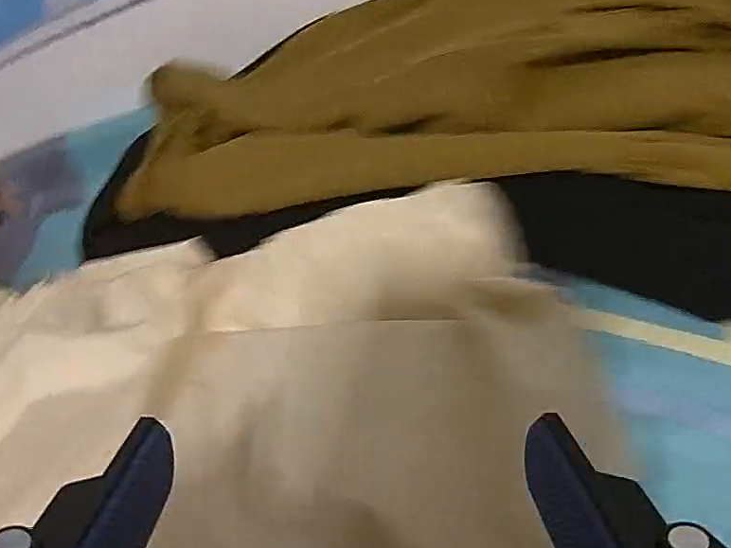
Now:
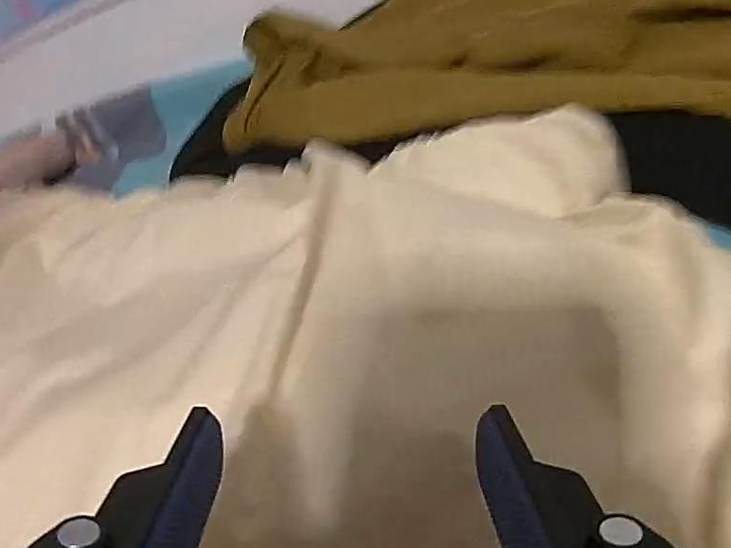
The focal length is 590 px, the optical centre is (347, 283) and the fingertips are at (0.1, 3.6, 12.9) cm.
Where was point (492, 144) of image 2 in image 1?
[371, 228]
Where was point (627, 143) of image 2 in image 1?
[521, 209]
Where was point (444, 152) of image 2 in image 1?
[321, 238]
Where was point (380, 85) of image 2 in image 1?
[269, 151]
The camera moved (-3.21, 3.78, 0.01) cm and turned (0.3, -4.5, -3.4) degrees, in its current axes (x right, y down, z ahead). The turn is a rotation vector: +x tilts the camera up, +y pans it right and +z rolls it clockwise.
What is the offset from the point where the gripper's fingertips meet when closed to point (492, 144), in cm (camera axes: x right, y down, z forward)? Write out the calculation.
Same point in image 1: (371, 228)
Lens distortion: small
Corrected for the turn = (371, 228) rotated by (-0.3, 4.5, 3.4) degrees = (421, 234)
Disparity in y = 234 − 144 = 90 px
Pixels from centre = 234 − 283 = -49 px
Depth = (focal length × move down − pixels from centre × move ahead) / disparity = (590 × 3.78 − (-49) × 0.01) / 90 = (2230.2 − (-0.49)) / 90 = 2230.69 / 90 = 24.8 cm
Right of the camera ≈ 6.4 cm
Down from the camera ≈ -6.1 cm
Offset = (right, down, depth) − fingertips = (6.4, -6.1, 24.8) − (0.1, 3.6, 12.9) = (6.3, -9.7, 11.9) cm
Would closing now pinch that exact spot? no
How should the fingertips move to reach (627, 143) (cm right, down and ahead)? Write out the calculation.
Same point in image 1: (521, 209)
Lens distortion: too large to triangulate
Depth by eye ≈ 23.9 cm
Right of the camera ≈ 12.6 cm
Down from the camera ≈ -6.3 cm
Offset = (right, down, depth) − fingertips = (12.6, -6.3, 23.9) − (0.1, 3.6, 12.9) = (12.5, -9.9, 11.0) cm
Would closing now pinch that exact spot? no
